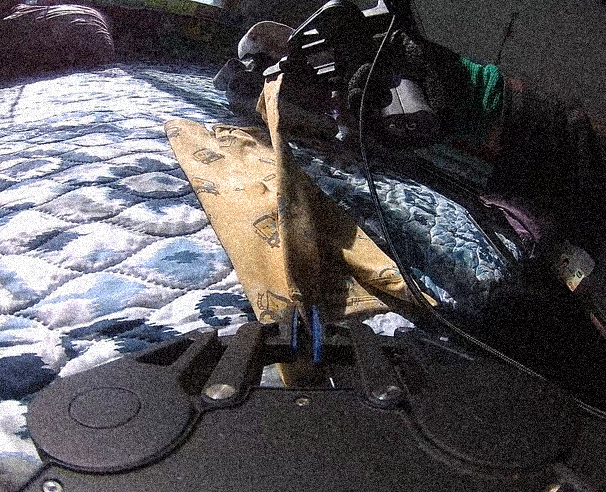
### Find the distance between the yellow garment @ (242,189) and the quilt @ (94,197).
Roughly 12.9 cm.

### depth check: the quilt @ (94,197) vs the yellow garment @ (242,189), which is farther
That would be the yellow garment.

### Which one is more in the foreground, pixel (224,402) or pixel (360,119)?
Pixel (224,402) is nearer the lens.

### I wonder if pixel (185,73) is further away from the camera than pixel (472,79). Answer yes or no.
yes

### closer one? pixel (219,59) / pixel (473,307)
I'd say pixel (473,307).

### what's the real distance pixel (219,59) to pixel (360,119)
The distance is about 177.3 cm.

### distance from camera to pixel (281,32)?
46.7 cm, roughly.

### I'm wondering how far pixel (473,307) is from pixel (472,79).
It's about 22.7 cm.

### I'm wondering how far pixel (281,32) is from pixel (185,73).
It's about 69.1 cm.

